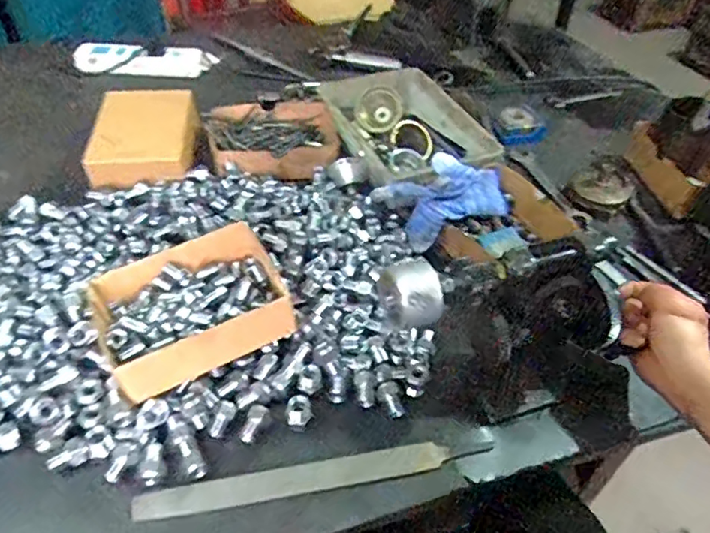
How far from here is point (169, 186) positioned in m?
0.67

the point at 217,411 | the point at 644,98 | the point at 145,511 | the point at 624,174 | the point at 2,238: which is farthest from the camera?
the point at 644,98

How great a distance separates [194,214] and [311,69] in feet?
1.77

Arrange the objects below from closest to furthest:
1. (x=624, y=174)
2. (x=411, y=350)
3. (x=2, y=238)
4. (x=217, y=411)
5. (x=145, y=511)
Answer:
(x=145, y=511) → (x=217, y=411) → (x=411, y=350) → (x=2, y=238) → (x=624, y=174)

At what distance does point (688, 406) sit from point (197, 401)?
421 millimetres

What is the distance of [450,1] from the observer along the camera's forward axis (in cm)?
105.2

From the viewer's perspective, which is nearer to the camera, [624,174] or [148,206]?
[148,206]

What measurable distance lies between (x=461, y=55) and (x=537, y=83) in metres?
0.17

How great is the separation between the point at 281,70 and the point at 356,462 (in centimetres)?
69.7

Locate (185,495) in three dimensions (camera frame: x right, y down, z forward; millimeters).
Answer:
(-139, 188, 451)

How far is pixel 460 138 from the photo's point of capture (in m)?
0.78

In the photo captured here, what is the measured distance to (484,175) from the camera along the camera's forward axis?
2.296 feet

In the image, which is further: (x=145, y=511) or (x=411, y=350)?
(x=411, y=350)

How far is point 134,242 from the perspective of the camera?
0.62 metres

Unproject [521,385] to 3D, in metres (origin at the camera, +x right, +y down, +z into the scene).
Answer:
(0.159, 0.114, 0.529)

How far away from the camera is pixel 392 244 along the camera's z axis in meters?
0.65

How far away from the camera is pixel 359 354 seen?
532mm

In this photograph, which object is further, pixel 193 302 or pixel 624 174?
pixel 624 174

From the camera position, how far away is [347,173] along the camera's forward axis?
2.402ft

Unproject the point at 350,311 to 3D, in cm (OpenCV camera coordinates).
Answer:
(-0.5, 4.7, 58.0)

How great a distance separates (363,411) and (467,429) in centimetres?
9.6

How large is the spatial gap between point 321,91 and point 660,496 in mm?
981

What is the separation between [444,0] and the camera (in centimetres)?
107.7
